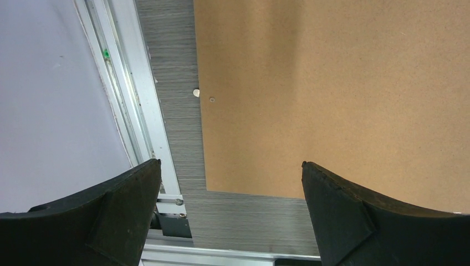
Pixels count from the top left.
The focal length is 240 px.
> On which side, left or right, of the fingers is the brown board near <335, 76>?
Right.
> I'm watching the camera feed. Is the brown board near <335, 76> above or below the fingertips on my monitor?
Above.
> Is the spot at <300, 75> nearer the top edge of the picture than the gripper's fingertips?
Yes.
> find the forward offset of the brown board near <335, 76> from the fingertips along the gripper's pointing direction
0.088 m.
